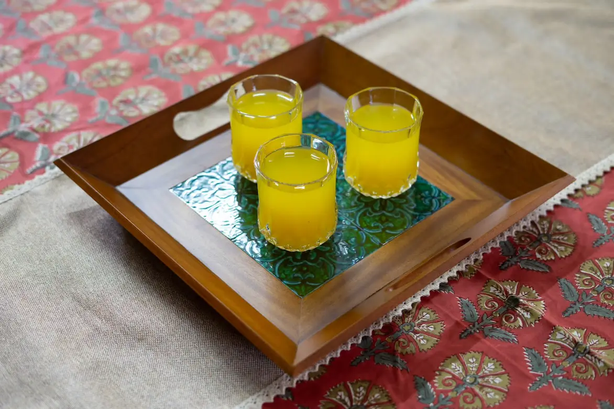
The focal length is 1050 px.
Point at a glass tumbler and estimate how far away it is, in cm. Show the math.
Location: (297, 191)
Opposite edges: (296, 134), (297, 251)
Apparent size = sqrt((297 - 296)^2 + (251 - 134)^2) = 117 px
Real size: about 8.8 cm
Depth = focal length * real size / apparent size = 1050 * 8.8 / 117 = 79.0 cm
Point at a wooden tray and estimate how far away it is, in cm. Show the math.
Location: (369, 280)
Opposite edges: (81, 188), (571, 180)
Apparent size = sqrt((571 - 81)^2 + (188 - 180)^2) = 490 px
Real size: about 38.8 cm
Depth = focal length * real size / apparent size = 1050 * 38.8 / 490 = 83.1 cm
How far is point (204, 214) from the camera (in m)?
0.835
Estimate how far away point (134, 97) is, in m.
1.018
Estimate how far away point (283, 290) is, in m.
0.773
